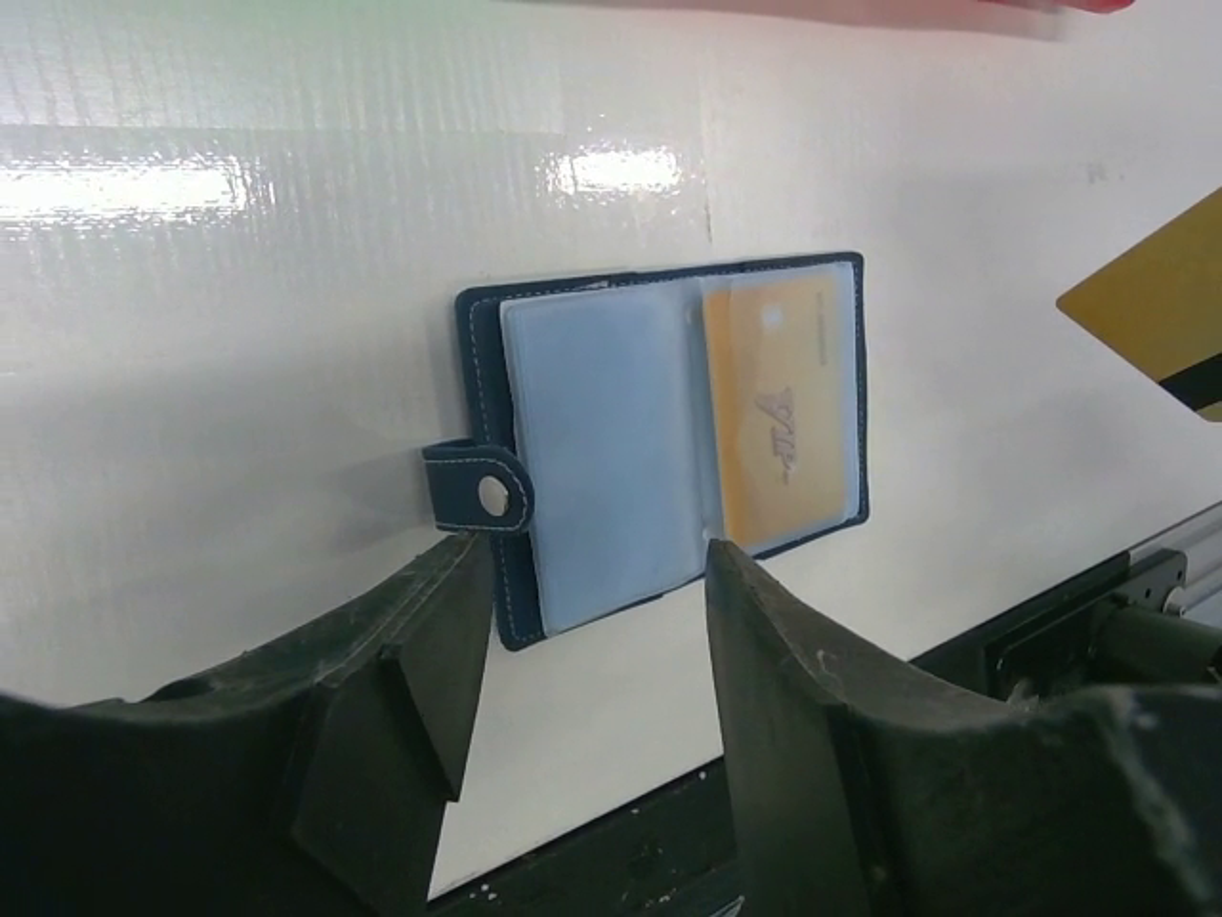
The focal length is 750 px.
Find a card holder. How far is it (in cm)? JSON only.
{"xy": [663, 411], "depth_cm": 22.8}
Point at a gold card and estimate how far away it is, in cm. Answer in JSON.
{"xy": [774, 335], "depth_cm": 24.7}
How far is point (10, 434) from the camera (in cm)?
15.3
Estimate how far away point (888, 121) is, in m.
0.272
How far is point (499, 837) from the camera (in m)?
0.233
